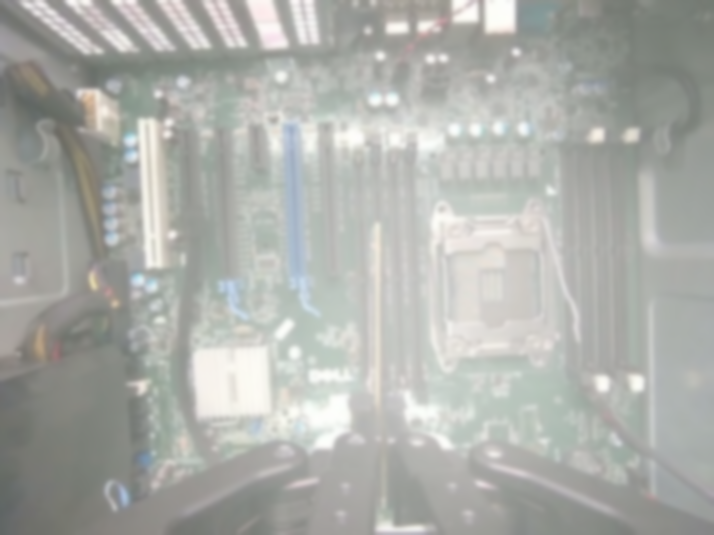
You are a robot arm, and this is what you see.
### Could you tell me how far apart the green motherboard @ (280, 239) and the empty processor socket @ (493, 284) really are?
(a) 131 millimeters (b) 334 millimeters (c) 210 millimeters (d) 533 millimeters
(a)

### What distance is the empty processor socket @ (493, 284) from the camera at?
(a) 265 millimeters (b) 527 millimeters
(a)

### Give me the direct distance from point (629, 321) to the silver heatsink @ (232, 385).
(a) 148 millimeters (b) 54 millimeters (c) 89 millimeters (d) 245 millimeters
(d)

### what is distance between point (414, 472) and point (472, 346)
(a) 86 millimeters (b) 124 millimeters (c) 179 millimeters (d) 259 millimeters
(c)

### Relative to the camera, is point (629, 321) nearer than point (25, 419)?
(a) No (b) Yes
(a)

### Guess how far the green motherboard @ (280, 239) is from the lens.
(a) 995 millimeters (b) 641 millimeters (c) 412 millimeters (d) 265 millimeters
(d)

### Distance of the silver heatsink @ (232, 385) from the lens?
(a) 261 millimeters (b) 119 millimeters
(a)

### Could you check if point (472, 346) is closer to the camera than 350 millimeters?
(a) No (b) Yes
(b)

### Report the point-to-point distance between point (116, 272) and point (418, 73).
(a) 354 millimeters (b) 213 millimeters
(b)

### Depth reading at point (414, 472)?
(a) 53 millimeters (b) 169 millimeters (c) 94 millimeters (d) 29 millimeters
(c)

